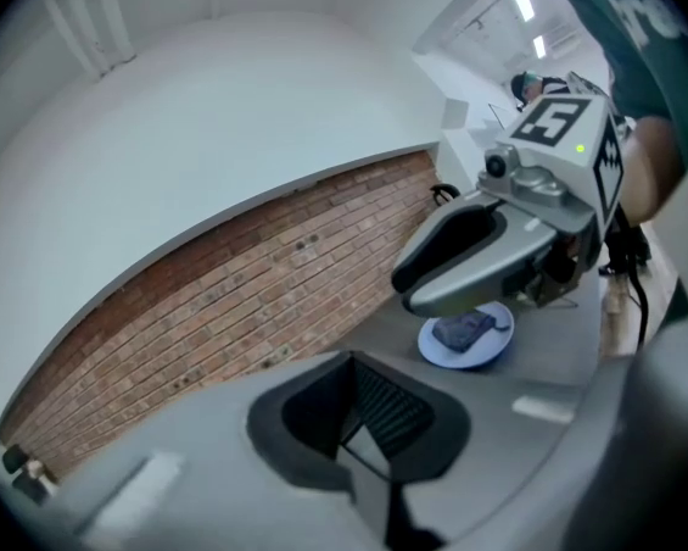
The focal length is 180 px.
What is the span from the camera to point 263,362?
0.706 meters

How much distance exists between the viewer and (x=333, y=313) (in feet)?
2.701

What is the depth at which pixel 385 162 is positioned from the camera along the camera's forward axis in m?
0.968

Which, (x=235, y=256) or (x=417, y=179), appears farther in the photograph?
(x=417, y=179)

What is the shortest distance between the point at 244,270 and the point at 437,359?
73.2cm

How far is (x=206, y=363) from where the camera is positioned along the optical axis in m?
0.620

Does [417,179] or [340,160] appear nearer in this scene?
[340,160]

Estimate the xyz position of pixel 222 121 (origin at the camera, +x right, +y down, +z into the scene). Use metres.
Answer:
(-0.511, -0.631, 0.525)

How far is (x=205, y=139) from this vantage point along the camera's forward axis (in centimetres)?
50.6

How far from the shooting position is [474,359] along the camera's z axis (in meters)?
0.355

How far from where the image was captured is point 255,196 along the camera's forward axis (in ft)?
1.942

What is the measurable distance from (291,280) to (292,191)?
0.403m

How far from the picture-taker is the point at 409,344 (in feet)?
1.790

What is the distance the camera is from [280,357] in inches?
28.82

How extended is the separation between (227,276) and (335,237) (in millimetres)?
501

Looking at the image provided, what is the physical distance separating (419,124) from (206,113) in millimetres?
1225

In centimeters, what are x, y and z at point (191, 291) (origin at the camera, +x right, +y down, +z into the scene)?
(-60.5, 7.6, 61.0)

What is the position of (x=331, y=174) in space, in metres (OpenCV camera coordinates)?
(-0.057, -0.470, 0.781)

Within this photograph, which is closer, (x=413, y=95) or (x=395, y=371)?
(x=395, y=371)

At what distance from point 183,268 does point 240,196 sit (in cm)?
37.7

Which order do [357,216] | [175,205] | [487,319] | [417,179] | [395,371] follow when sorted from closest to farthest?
1. [395,371]
2. [487,319]
3. [175,205]
4. [357,216]
5. [417,179]

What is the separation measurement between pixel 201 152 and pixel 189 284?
1.705 feet

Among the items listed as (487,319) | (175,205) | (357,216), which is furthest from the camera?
(357,216)
